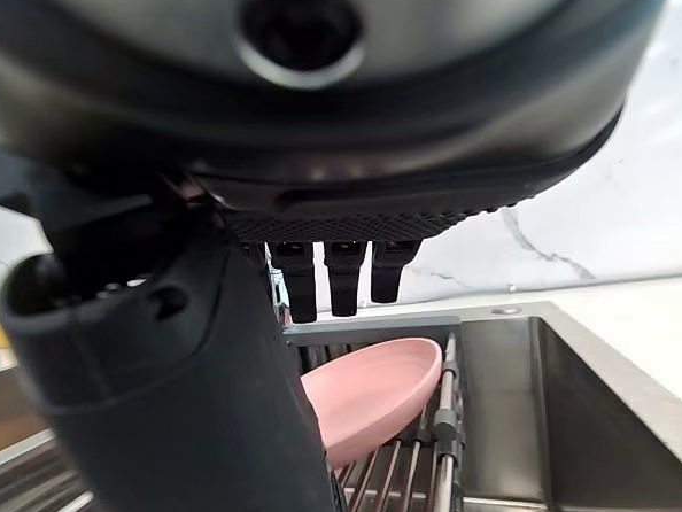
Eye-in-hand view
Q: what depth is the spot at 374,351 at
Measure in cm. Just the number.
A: 36.2
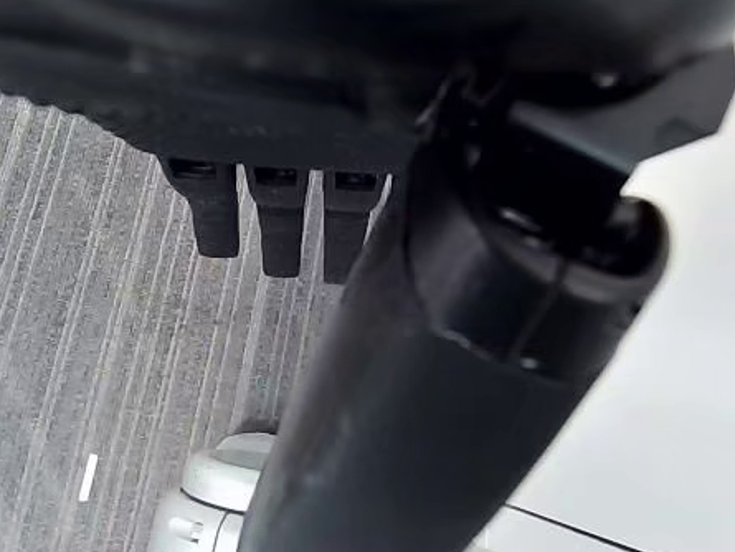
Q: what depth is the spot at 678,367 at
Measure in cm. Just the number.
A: 30.6
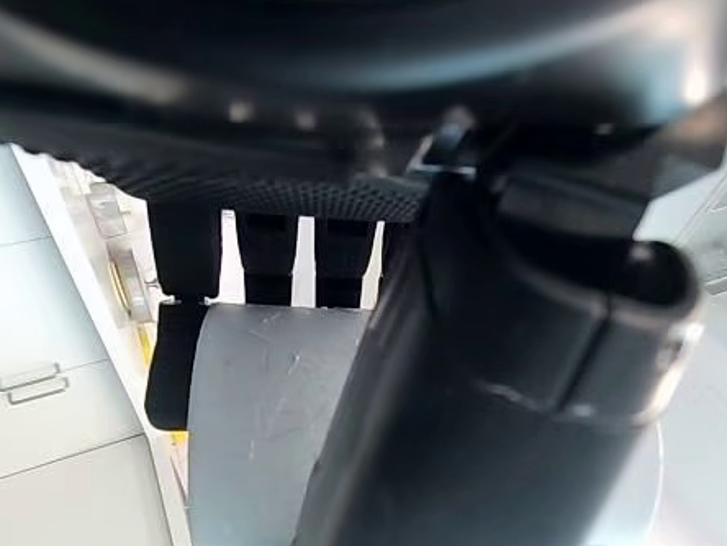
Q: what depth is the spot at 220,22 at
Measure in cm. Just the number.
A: 4.5
